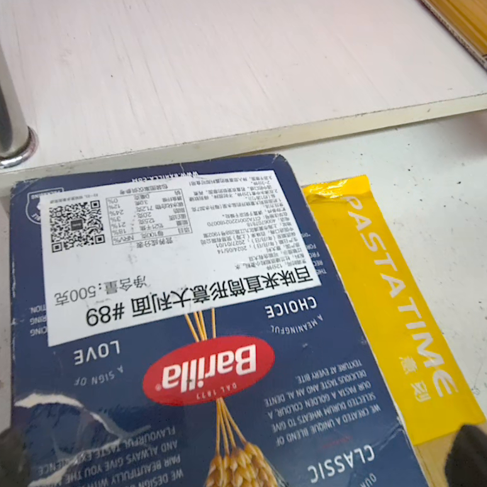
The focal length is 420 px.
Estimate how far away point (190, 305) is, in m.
0.17
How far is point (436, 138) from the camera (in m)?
0.38
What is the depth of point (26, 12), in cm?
27.9
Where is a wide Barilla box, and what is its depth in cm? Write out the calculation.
Location: (226, 472)
Opposite edges: (12, 381), (382, 377)
Size in the image = √((382 - 12)² + (381 - 377)²) = 370 px
Physical size ≈ 13.9 cm
Distance = focal length × physical size / size in the image = 420 × 13.9 / 370 = 15.8 cm
